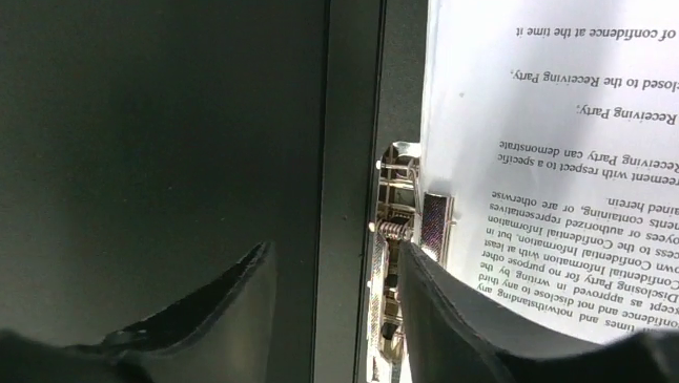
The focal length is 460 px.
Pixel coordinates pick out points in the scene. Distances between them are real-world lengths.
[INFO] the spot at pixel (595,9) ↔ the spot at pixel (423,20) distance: 5 cm
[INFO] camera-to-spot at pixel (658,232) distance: 14 cm
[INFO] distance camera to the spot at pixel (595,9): 13 cm
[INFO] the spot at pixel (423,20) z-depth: 15 cm
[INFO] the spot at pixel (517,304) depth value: 16 cm
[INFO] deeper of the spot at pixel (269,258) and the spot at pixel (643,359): The spot at pixel (269,258)
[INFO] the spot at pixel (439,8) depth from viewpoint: 15 cm
